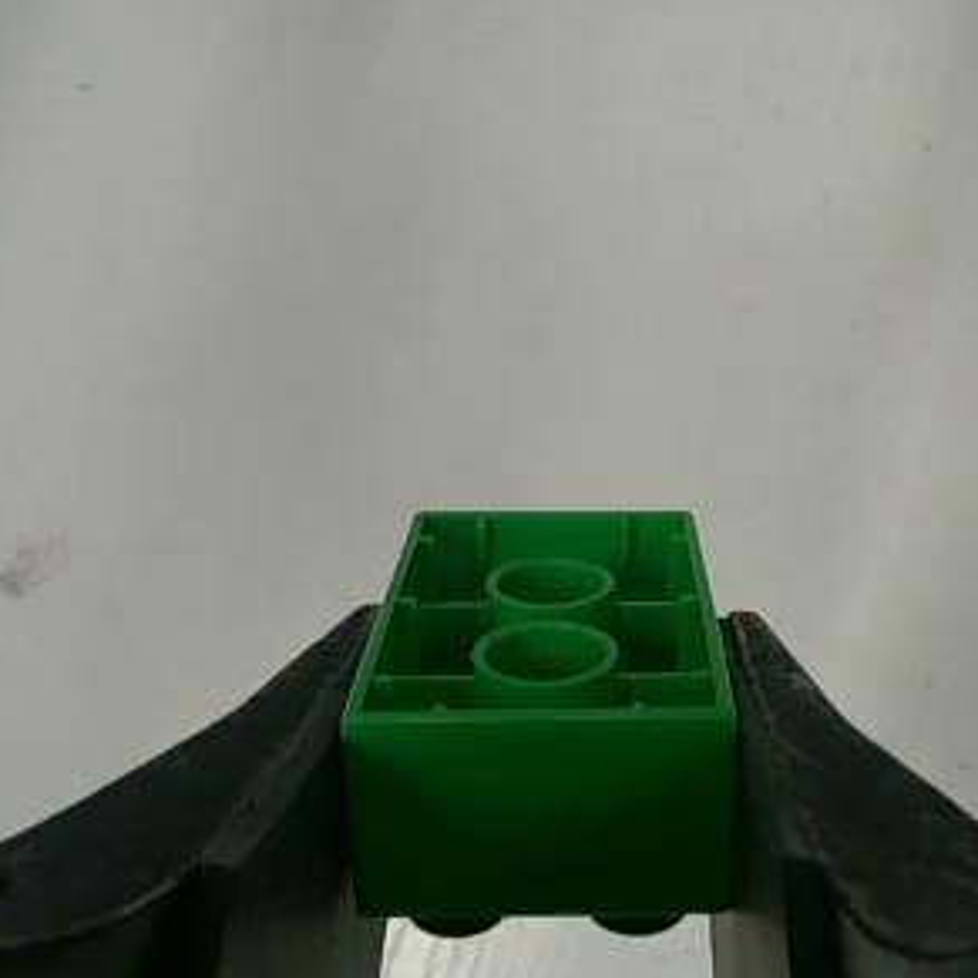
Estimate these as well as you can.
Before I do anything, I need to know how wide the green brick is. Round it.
The green brick is roughly 0.03 metres across.

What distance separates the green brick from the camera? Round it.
The green brick sits 0.10 metres from the camera.

